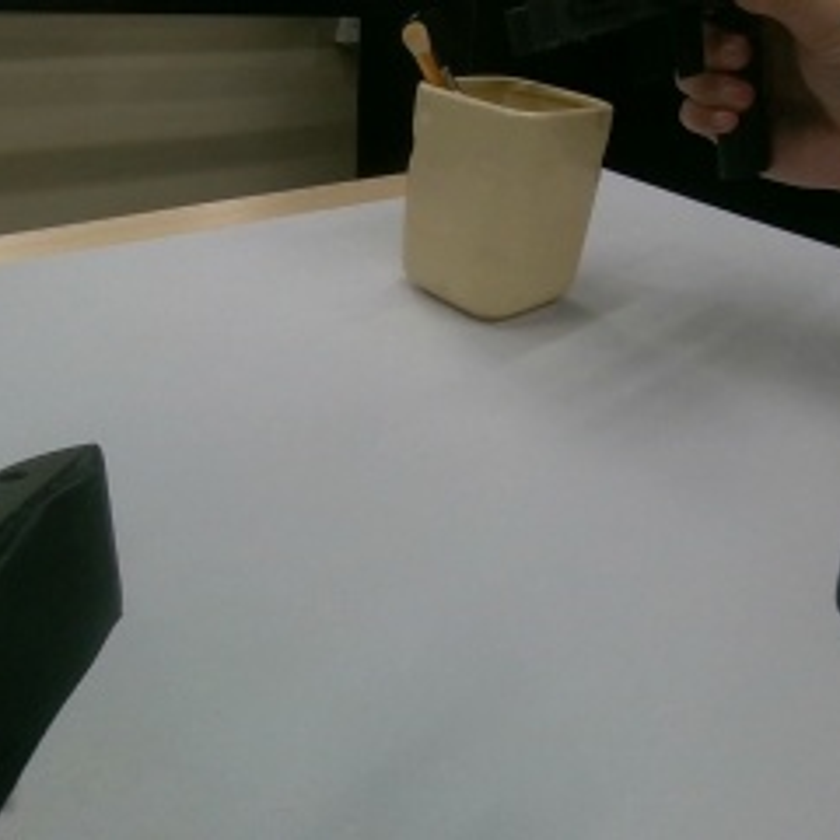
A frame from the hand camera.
<question>To pick up the cup, how wide is it across? Use centimetres. Digits only.</question>
<answer>10.2</answer>
<question>How far away does the cup sit from the point where this was shot? Use centimetres. Digits only.</question>
<answer>35.6</answer>
